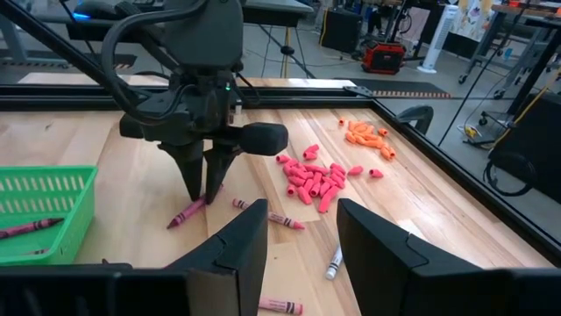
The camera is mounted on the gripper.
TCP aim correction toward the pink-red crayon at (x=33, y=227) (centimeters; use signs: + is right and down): -26, 11
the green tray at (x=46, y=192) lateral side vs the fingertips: left
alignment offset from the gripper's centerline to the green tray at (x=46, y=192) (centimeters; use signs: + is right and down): -25, 8
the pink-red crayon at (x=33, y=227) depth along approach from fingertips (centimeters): 14
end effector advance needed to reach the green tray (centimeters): 16
